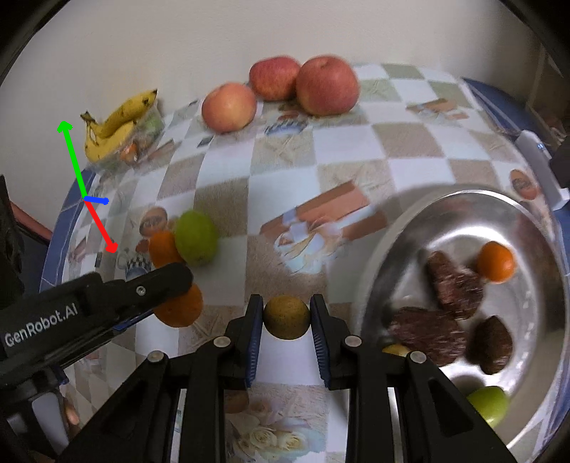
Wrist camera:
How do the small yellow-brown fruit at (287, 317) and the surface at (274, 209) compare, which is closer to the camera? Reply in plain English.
It's the small yellow-brown fruit at (287, 317).
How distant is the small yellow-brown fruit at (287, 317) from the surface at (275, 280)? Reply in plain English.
I get 0.062 metres.
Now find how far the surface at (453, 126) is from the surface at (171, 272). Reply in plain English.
Estimated: 0.322 metres.
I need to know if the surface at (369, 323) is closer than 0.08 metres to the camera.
No
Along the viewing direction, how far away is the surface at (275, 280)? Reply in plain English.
0.171 metres from the camera.
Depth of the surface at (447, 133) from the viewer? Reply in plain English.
It's about 0.171 metres away.
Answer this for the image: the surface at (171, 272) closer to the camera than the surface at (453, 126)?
Yes
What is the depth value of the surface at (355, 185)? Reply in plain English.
Depth: 0.175 metres.
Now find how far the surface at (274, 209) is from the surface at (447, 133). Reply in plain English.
That's roughly 0.215 metres.
